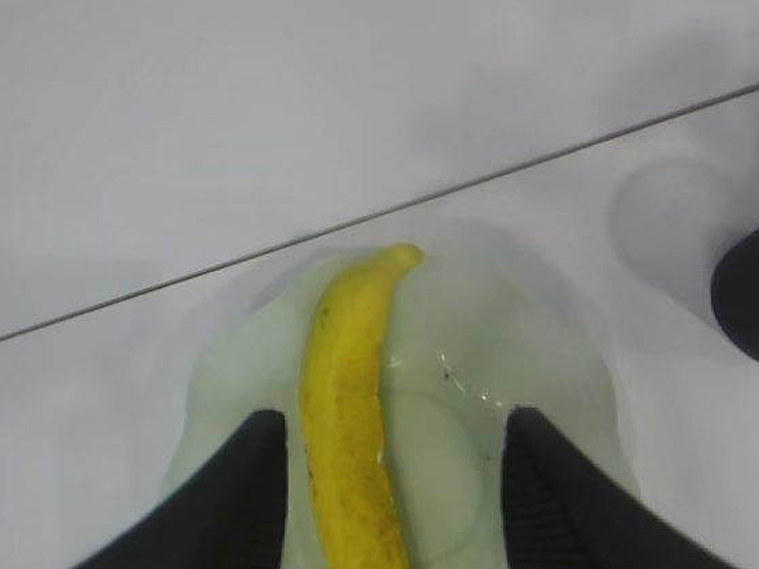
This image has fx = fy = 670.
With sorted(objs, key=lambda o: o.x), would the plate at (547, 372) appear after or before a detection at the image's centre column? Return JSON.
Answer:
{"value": "after"}
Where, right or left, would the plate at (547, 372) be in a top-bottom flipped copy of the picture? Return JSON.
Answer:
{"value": "right"}
